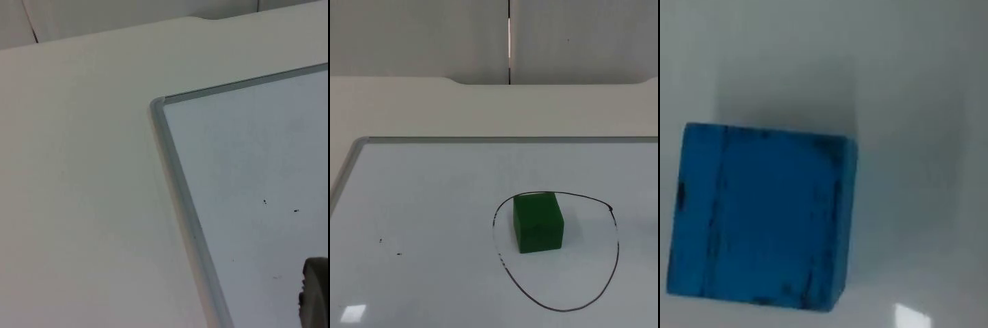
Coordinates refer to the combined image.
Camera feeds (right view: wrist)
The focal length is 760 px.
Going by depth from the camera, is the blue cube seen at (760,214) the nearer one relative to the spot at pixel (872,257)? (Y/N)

Y

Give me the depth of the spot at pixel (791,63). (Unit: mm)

The spot at pixel (791,63) sits about 274 mm away.

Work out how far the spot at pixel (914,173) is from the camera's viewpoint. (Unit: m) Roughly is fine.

0.27 m or so.

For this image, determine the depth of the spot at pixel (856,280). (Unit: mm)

Depth: 267 mm.

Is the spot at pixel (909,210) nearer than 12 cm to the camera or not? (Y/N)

N

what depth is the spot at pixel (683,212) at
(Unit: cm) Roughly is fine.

22 cm from the camera.

